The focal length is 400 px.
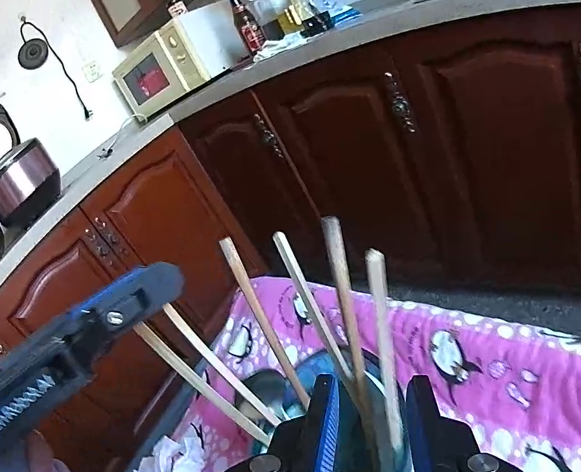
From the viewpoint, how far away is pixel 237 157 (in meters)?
1.21

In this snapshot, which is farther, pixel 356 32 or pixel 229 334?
pixel 356 32

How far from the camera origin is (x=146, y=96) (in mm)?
1518

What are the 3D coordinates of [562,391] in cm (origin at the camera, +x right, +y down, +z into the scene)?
(20.1, 11.4, 23.1)

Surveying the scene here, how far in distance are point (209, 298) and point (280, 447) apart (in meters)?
1.32

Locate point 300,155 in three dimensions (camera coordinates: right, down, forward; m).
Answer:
(0.023, -0.217, 1.067)

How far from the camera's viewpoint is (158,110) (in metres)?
1.52

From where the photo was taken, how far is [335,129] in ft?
3.11

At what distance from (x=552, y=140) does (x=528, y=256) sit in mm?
326

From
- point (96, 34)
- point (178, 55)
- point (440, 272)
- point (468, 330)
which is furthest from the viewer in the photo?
point (96, 34)

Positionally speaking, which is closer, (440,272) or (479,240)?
(479,240)

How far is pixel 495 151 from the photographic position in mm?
738

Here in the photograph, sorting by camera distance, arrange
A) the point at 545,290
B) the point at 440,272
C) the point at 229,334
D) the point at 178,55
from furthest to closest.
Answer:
the point at 178,55 > the point at 440,272 > the point at 545,290 > the point at 229,334

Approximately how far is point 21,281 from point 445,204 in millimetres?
1126

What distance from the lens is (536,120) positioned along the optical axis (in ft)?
2.10

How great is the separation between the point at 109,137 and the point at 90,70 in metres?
0.33

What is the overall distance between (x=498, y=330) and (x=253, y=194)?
1056 millimetres

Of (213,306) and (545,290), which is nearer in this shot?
(545,290)

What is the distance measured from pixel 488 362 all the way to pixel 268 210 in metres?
1.07

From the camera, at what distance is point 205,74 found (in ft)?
4.34

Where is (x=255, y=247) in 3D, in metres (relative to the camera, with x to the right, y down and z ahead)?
(-0.131, 0.041, 1.501)

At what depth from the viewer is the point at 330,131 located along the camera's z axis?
3.152 ft

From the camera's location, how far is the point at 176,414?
4.086 ft
